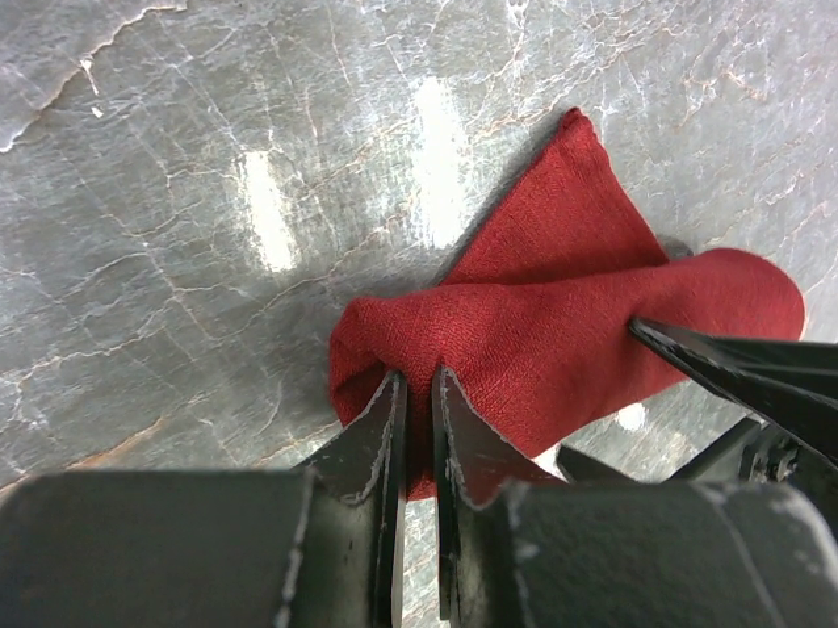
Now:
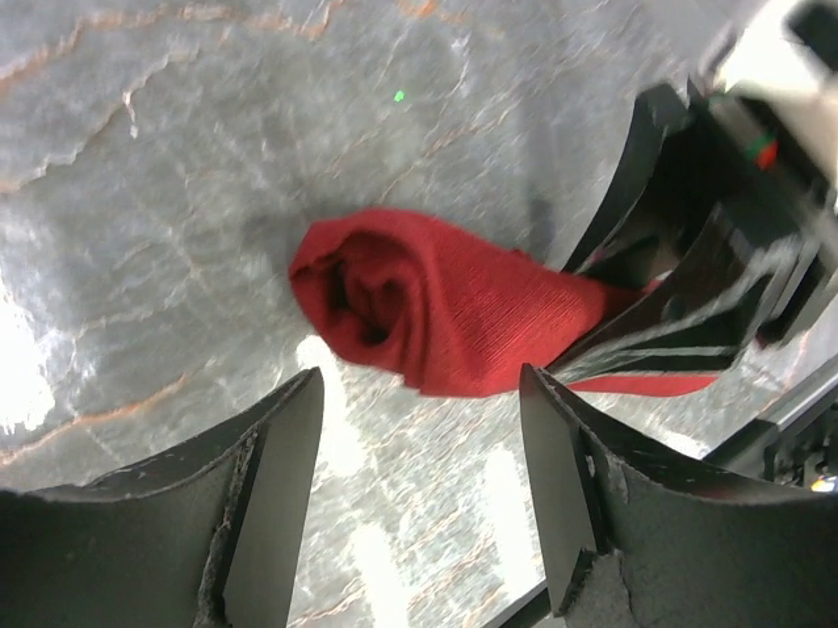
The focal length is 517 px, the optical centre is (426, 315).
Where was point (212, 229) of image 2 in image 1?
[200, 240]
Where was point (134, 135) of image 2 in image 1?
[98, 114]
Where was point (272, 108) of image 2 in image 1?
[284, 82]
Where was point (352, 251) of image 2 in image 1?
moved
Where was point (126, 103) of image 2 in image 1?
[86, 67]
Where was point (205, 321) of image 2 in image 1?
[189, 352]
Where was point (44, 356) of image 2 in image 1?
out of view
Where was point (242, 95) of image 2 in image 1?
[246, 63]
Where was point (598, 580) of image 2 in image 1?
on the gripper
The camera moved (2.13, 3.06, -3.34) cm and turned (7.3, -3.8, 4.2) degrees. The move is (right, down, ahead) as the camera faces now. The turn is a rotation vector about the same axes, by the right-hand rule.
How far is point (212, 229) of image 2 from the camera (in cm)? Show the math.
Match in image 1: (200, 240)
Lens distortion: small
With the camera's turn undone = (200, 240) rotated by (-7.3, 3.8, -4.2) degrees = (239, 322)
Disparity in y = 322 - 229 = 93 px
Pixels from centre = 322 - 315 = 7 px
Depth = (focal length * move down - pixels from centre * move ahead) / disparity = (517 * 3.06 - 7 * (-3.34)) / 93 = (1582.02 - (-23.38)) / 93 = 1605.4 / 93 = 17.3 cm
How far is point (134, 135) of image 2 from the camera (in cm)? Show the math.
Match in image 1: (98, 114)
Lens distortion: small
With the camera's turn undone = (98, 114) rotated by (-7.3, 3.8, -4.2) degrees = (145, 214)
Disparity in y = 214 - 135 = 79 px
Pixels from centre = 214 - 315 = -101 px
Depth = (focal length * move down - pixels from centre * move ahead) / disparity = (517 * 3.06 - (-101) * (-3.34)) / 79 = (1582.02 - 337.34) / 79 = 1244.68 / 79 = 15.8 cm
